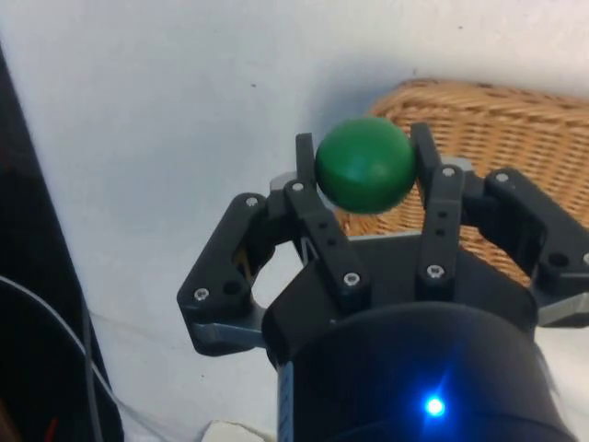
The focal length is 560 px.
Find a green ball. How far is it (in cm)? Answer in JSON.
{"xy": [364, 160], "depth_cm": 19.3}
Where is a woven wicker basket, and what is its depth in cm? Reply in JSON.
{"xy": [473, 110], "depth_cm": 33.8}
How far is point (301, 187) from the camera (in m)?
0.18
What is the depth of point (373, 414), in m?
0.10
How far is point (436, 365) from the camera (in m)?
0.11
